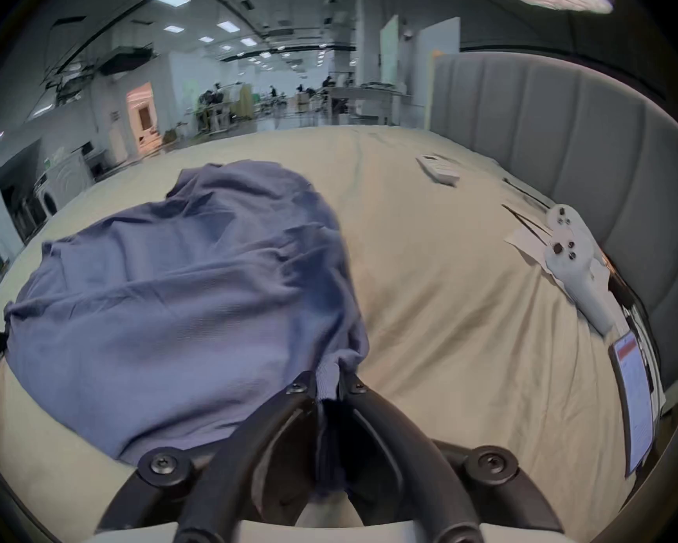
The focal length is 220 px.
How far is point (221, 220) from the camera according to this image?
0.630 feet

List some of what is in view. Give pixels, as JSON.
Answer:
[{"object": "white handheld controller", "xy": [574, 263]}, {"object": "padded grey headboard", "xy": [561, 162]}]

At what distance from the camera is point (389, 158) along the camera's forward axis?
38.7 centimetres

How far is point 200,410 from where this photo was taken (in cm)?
8.8

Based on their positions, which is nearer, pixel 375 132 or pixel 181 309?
pixel 181 309

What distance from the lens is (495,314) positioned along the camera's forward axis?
13.9 cm

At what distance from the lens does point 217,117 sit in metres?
3.960

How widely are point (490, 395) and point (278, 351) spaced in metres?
0.128

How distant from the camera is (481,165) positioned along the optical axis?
428 mm

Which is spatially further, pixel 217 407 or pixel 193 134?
pixel 193 134

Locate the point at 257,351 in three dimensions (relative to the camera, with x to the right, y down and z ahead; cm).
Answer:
(-4.7, 4.6, 11.8)

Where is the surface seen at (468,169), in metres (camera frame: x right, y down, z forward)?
(0.273, -0.215, 0.387)

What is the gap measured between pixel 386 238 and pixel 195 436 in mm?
205

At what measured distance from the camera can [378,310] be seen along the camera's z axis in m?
0.142

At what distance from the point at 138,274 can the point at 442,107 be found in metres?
0.956

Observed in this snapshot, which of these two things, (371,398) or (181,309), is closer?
(371,398)

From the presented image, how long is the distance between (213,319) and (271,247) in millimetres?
68

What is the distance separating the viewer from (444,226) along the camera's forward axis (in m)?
0.220
